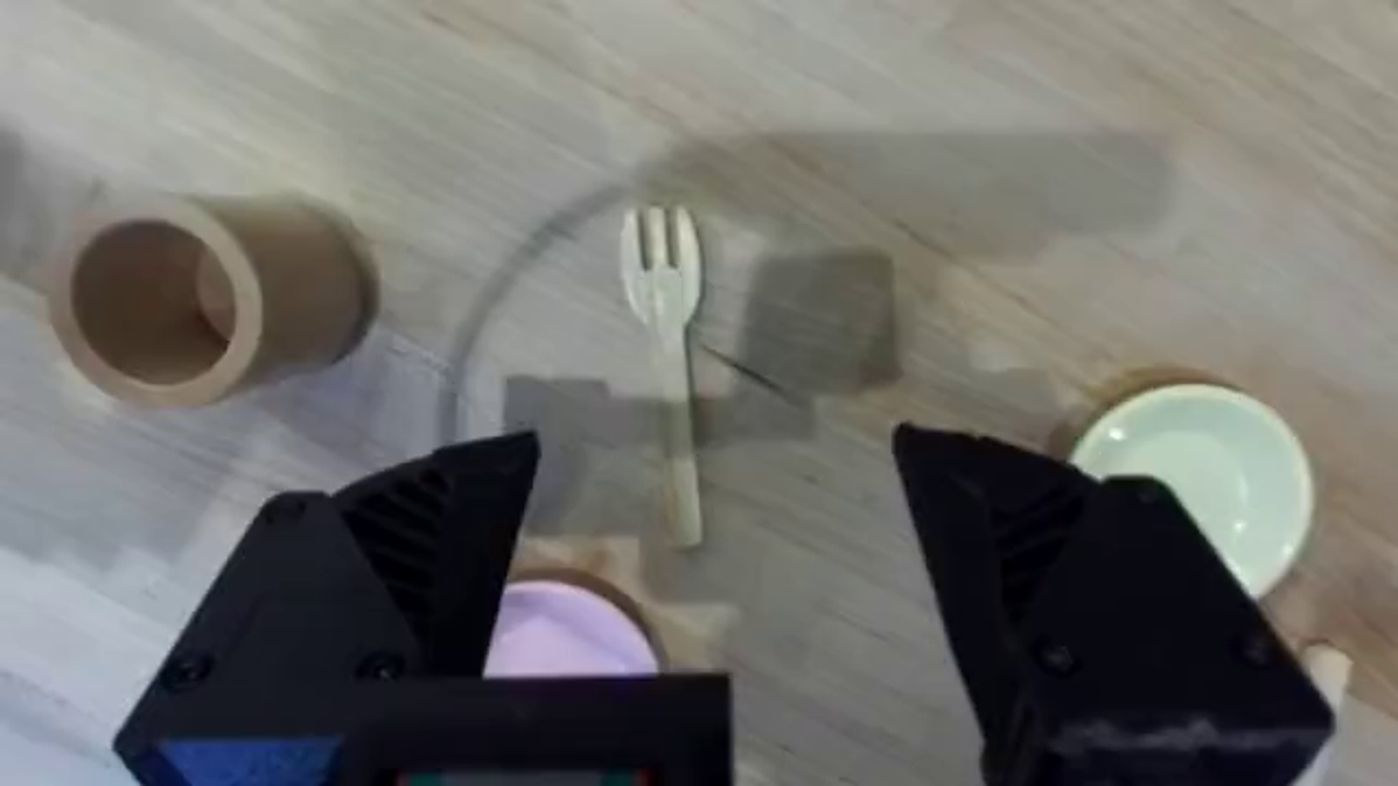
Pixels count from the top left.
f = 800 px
The estimated depth of the fork from the camera is twenty-six centimetres.
To fit around the brown cup at (210,287), the fingers should spread five centimetres.
The camera sees the brown cup at (210,287) at a depth of twenty-five centimetres.
